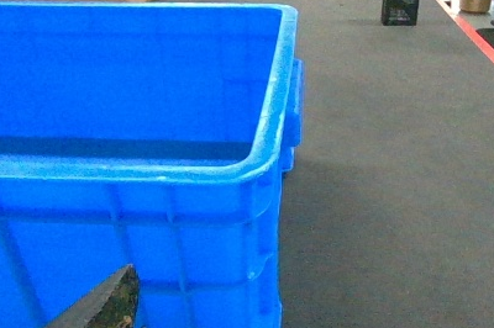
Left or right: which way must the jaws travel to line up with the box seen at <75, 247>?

Left.

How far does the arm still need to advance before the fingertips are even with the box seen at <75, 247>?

5.0 inches.

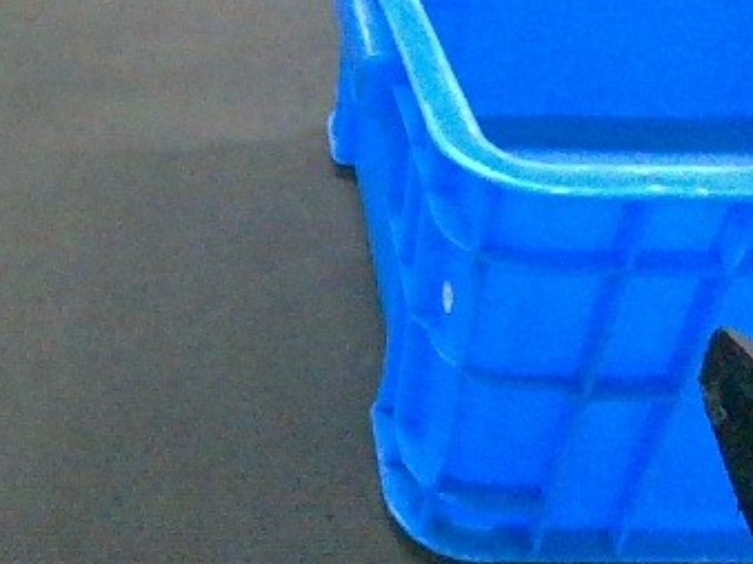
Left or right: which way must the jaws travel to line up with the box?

Right.

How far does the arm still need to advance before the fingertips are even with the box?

4.8 inches.

